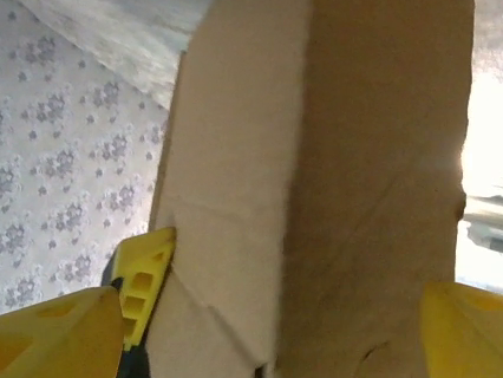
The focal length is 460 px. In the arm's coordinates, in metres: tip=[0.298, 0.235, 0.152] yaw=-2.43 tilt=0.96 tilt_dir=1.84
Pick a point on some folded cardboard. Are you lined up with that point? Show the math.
Folded cardboard: pixel (359, 84)
Spot straight below the gripper: above the picture
Error right in the picture ≈ -0.007 m
Error up in the picture ≈ -0.006 m
Picture right, in the arm's axes = (cos(yaw), sin(yaw)) = (cos(-2.43), sin(-2.43)) = (-0.757, -0.653)
Picture up, in the arm's axes = (-sin(yaw), cos(yaw)) = (0.653, -0.757)
Move = error right × picture right + error up × picture up = -0.007 × (-0.757, -0.653) + (-0.006) × (0.653, -0.757) = (0.001, 0.009) m
Goal = tip + move = (0.298, 0.235) + (0.001, 0.009) = (0.299, 0.244) m
Distance to move = √(0.001² + 0.009²) = 0.009 m
Lined up (within 0.02 m)? 0.009 < 0.02, so yes
